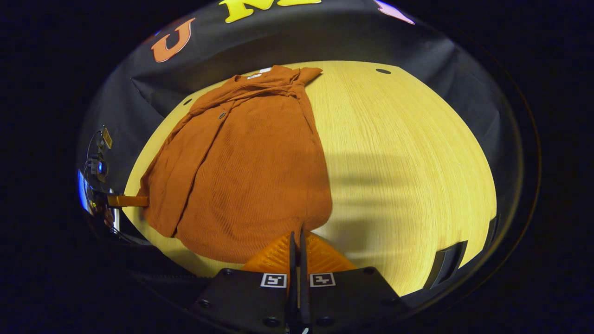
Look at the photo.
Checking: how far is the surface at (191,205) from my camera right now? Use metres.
~0.17 m

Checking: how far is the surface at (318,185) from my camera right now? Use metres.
~0.16 m

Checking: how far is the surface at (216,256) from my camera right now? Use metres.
~0.13 m

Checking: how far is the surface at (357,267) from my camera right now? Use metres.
~0.11 m

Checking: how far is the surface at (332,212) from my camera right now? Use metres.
~0.14 m

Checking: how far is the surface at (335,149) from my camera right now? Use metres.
~0.19 m

